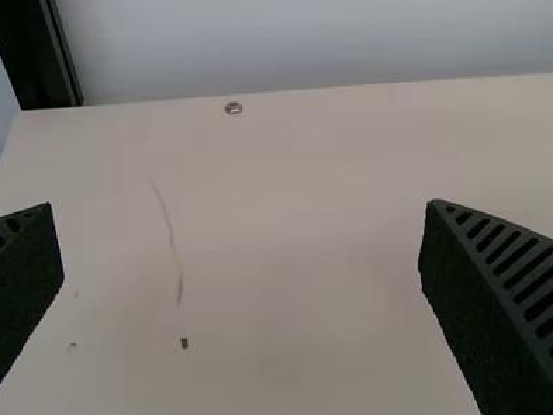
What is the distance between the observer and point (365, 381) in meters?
0.275

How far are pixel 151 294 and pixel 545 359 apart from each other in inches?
10.33

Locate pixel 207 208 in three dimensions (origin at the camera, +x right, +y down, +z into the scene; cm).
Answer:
(-4.5, 0.1, 36.2)

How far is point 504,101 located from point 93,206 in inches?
12.97

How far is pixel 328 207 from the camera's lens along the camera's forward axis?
362mm

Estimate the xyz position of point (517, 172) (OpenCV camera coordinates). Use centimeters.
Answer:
(16.9, -2.5, 38.5)

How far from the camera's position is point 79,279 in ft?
1.054

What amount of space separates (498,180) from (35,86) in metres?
0.356

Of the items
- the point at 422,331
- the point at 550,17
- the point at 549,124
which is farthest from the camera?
the point at 550,17

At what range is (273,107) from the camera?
0.442 m

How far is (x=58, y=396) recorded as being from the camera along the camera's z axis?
27.1cm

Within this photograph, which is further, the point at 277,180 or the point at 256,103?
the point at 256,103

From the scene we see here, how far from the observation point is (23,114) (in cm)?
43.8

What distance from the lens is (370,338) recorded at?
293 millimetres

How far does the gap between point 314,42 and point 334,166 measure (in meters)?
0.142

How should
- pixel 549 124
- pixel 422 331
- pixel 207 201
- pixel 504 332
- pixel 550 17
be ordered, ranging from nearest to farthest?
pixel 504 332 → pixel 422 331 → pixel 207 201 → pixel 549 124 → pixel 550 17

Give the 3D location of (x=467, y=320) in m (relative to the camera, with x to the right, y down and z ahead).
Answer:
(0.036, 0.021, 0.103)

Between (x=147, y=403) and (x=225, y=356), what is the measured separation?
4.5 centimetres

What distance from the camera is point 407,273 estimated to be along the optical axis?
0.323 metres

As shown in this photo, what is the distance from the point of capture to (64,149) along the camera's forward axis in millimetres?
406

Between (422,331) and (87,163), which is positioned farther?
(87,163)

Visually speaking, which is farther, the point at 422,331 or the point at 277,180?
the point at 277,180

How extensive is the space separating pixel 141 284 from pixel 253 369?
86mm
